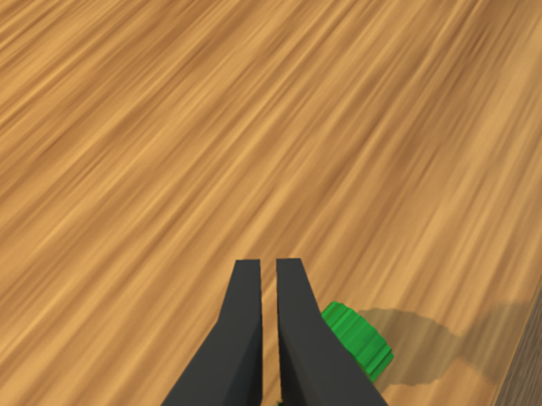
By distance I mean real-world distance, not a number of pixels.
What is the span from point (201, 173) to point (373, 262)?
0.073 m

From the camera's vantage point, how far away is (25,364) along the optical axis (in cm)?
14.1

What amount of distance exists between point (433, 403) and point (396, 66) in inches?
5.41

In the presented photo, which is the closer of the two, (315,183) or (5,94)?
(315,183)

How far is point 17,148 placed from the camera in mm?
180

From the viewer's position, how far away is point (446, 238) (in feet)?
0.519

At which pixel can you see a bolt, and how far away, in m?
(357, 340), 0.120 m

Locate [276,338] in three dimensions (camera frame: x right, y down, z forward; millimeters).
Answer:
(2, 44, 143)

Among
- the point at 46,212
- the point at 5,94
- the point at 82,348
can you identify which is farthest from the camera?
the point at 5,94

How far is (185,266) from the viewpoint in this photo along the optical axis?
0.155 meters

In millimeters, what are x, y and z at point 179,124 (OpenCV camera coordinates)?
(-38, -33, 184)

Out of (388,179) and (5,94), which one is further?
(5,94)

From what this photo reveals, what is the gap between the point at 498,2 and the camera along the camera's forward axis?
0.214 meters

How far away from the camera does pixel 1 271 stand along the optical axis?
15.6 centimetres

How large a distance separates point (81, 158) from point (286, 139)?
8.3 cm

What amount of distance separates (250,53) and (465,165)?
10.5 centimetres

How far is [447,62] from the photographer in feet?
0.645

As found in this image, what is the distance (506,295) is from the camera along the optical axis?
0.148m
